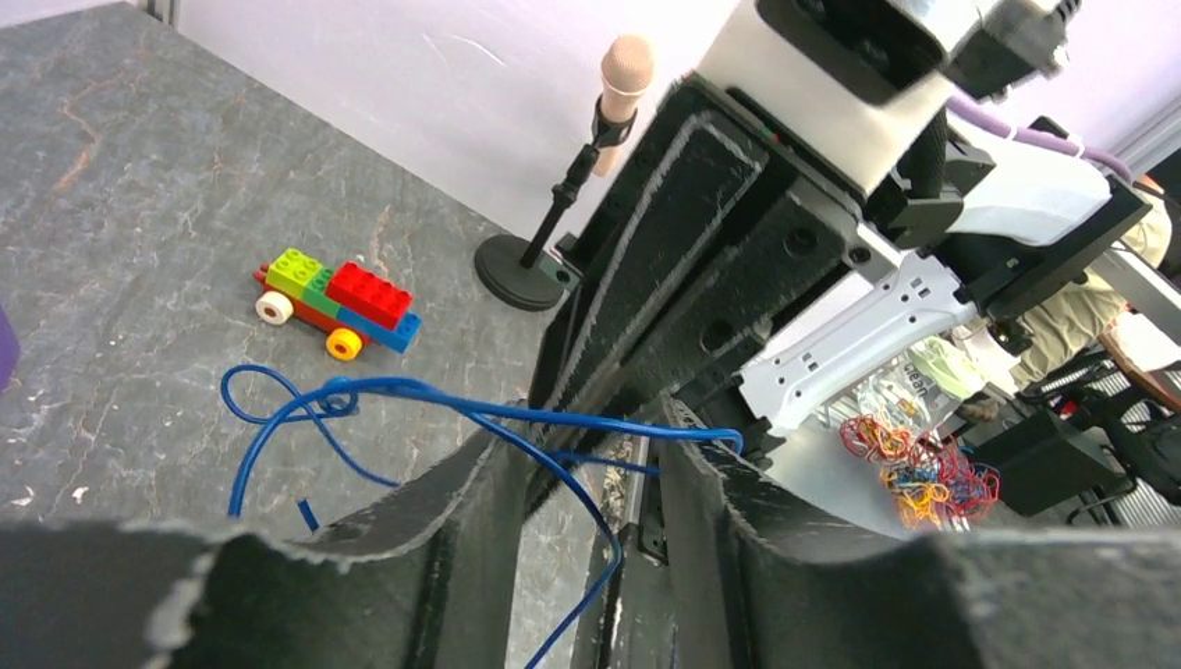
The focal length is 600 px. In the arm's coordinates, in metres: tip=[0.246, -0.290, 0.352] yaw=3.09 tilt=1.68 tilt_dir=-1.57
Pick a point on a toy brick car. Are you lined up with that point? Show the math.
Toy brick car: at (337, 301)
Going straight down, the gripper lands at: (589, 415)
Offset right in the picture ≈ -0.091 m
Offset up in the picture ≈ 0.294 m
Picture right, in the arm's axes = (cos(yaw), sin(yaw)) = (cos(3.09), sin(3.09)) = (-0.999, 0.052)
Picture up, in the arm's axes = (-sin(yaw), cos(yaw)) = (-0.052, -0.999)
Move = offset right * picture right + offset up * picture up = -0.091 * (-0.999, 0.052) + 0.294 * (-0.052, -0.999) = (0.076, -0.298) m
Target = tip + move = (0.246, -0.290) + (0.076, -0.298) = (0.322, -0.588) m
Distance to move = sqrt(0.076^2 + (-0.298)^2) = 0.308 m
Lined up (within 0.02 m)? 0.308 >= 0.02, so no
